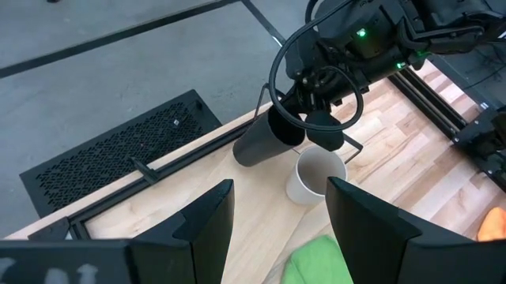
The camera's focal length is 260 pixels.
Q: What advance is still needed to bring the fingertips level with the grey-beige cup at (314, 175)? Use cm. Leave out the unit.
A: 33.6
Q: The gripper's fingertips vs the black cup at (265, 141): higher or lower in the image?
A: lower
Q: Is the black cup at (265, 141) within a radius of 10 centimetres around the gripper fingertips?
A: no
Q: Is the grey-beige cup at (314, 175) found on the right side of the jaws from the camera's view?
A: yes
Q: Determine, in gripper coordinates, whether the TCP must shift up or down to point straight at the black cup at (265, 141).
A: down
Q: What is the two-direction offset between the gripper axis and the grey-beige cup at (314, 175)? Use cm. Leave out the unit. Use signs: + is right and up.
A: (9.9, -16.3)
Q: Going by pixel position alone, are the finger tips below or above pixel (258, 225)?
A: above
